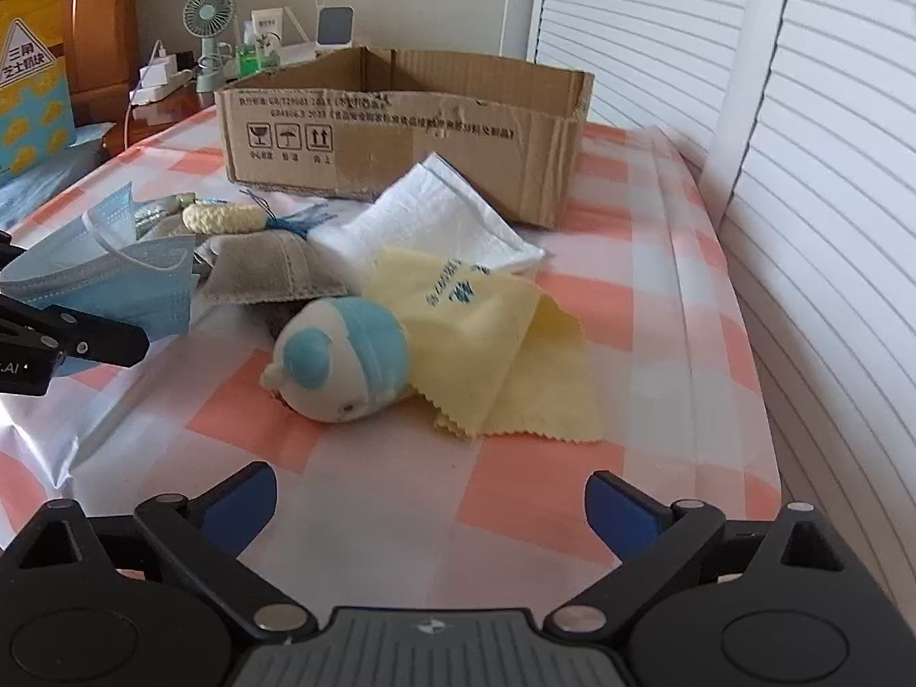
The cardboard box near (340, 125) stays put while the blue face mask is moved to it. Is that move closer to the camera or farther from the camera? farther
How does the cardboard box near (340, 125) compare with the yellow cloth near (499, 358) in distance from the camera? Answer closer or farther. farther
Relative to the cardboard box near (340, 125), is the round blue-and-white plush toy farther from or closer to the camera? closer
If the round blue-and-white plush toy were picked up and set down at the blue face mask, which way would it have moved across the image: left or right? left
